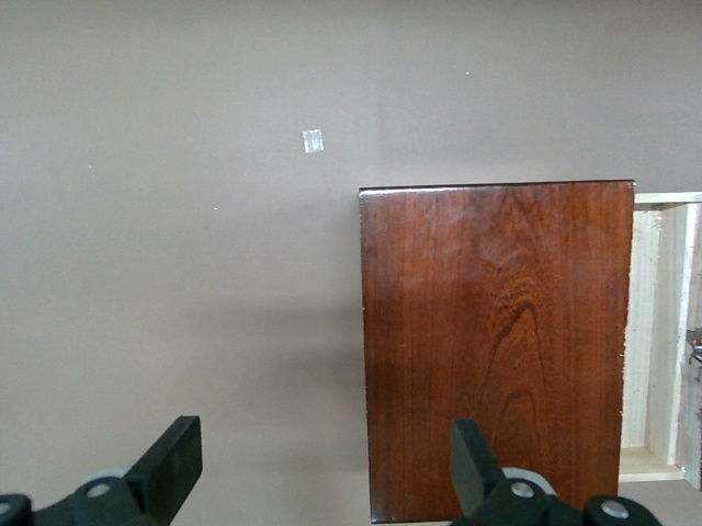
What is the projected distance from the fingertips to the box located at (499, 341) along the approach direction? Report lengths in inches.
9.6 inches
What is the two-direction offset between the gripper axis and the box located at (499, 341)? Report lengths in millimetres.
right: 150 millimetres / down: 30 millimetres
